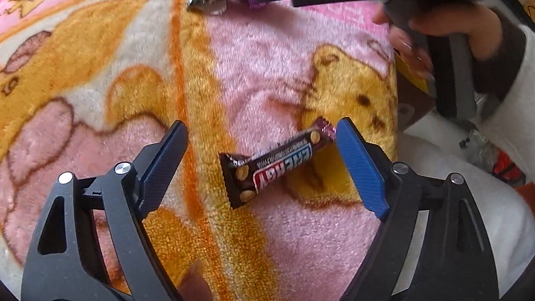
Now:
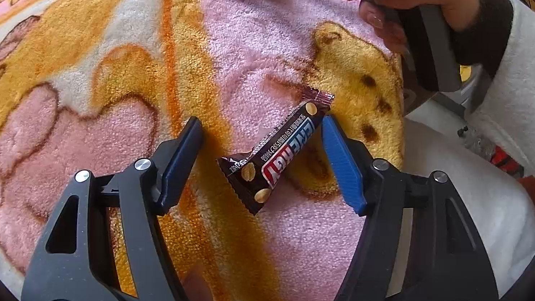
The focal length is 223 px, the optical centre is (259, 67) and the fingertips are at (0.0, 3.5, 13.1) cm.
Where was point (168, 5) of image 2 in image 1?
[176, 28]
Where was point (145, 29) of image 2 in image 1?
[156, 51]
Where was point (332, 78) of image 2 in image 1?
[329, 98]
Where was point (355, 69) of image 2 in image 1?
[350, 89]
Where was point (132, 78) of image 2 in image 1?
[144, 97]
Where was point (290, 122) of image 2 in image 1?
[292, 143]
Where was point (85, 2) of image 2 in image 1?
[96, 21]
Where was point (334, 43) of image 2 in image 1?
[332, 65]
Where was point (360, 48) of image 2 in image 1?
[357, 69]
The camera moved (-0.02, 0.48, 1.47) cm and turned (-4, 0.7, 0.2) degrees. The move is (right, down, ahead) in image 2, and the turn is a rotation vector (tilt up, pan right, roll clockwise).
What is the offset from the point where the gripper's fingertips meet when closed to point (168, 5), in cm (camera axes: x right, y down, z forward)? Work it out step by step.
Same point in image 1: (176, 28)
Lens distortion: small
With the camera's turn undone = (176, 28) rotated by (4, -0.7, -0.2) degrees = (171, 12)
Disparity in y = 12 - 5 = 7 px, too small to triangulate
Estimated depth ≈ 18.5 cm
Right of the camera ≈ -8.3 cm
Down from the camera ≈ -5.7 cm
From the fingertips = (right, down, depth) - fingertips = (-8.3, -5.7, 18.5) - (0.0, 3.5, 13.1) = (-8.3, -9.2, 5.4) cm
Would closing now pinch that exact spot? no
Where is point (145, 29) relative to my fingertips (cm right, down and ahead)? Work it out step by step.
Same point in image 1: (156, 51)
Lens distortion: too large to triangulate
Estimated depth ≈ 16.1 cm
Right of the camera ≈ -9.2 cm
Down from the camera ≈ -3.1 cm
From the fingertips = (right, down, depth) - fingertips = (-9.2, -3.1, 16.1) - (0.0, 3.5, 13.1) = (-9.2, -6.6, 3.0) cm
Would closing now pinch that exact spot? no
